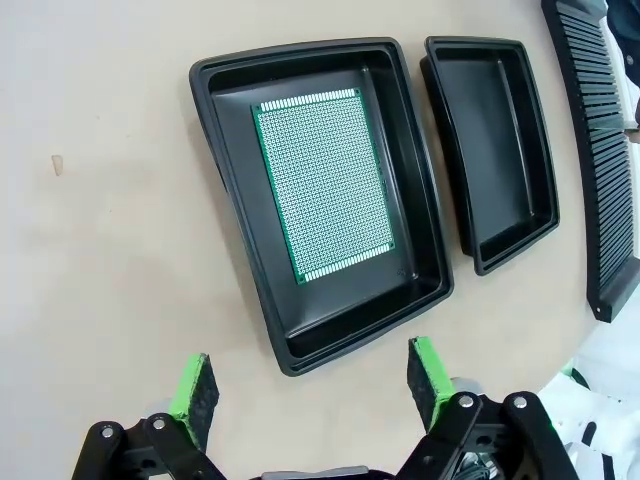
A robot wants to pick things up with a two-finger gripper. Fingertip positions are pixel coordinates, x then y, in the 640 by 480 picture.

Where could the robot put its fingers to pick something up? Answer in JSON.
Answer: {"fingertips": [[213, 270], [278, 247]]}

